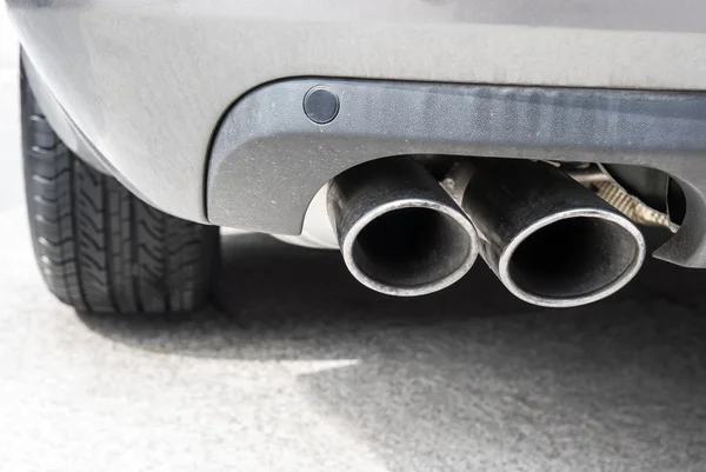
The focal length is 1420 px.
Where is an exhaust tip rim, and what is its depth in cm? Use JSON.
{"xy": [579, 298], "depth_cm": 85.6}
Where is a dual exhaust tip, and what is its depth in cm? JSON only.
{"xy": [486, 224], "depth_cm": 87.6}
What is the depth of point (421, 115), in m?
0.806
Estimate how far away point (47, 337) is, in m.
1.264
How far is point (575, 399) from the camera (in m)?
1.128
